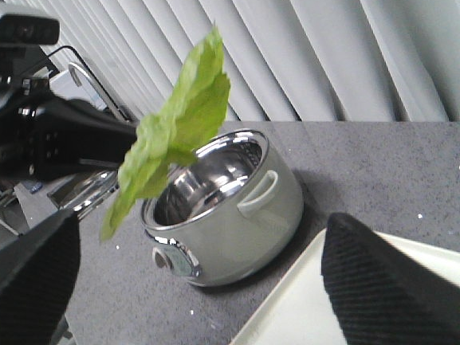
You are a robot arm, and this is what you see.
The forward distance from the fingertips along the tool axis to the tray located at (296, 315) is 26.9 centimetres.
Measured left/right from the fingertips, the tray located at (296, 315) sits 11.3 centimetres right.
